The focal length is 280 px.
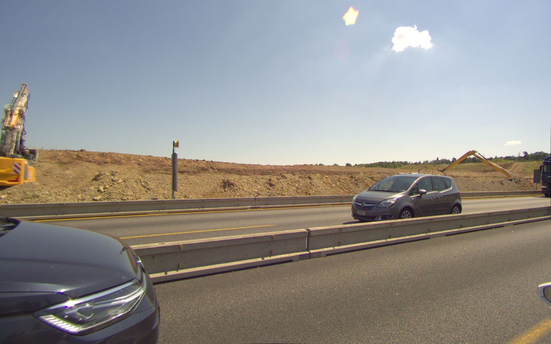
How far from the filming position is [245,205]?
12196 millimetres

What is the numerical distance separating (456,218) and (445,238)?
5.27ft

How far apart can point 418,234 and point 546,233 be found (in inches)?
156

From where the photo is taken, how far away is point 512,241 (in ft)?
21.4

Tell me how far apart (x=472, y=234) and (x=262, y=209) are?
274 inches

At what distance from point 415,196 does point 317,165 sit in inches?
1712

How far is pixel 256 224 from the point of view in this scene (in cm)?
828

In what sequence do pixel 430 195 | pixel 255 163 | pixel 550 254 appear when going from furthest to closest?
1. pixel 255 163
2. pixel 430 195
3. pixel 550 254

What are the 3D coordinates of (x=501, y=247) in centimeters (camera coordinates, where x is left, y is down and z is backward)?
(-475, 151, -601)

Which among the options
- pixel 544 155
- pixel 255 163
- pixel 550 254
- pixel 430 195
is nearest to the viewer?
pixel 550 254

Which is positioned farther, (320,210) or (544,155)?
(544,155)

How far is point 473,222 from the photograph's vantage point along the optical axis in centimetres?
826

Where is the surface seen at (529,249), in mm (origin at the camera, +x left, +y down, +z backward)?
(-5237, 1510, -5872)

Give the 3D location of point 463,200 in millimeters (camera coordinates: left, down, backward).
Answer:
(-6414, 890, -9772)

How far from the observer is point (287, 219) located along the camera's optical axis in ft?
30.2

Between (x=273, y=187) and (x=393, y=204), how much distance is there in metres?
11.6

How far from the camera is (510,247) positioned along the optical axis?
5925 mm

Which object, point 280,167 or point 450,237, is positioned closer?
point 450,237

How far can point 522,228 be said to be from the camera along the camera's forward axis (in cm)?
823

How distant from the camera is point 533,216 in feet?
33.9

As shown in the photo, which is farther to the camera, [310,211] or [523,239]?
[310,211]

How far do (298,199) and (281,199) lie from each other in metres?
0.99

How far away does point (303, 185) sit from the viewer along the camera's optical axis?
2062 cm
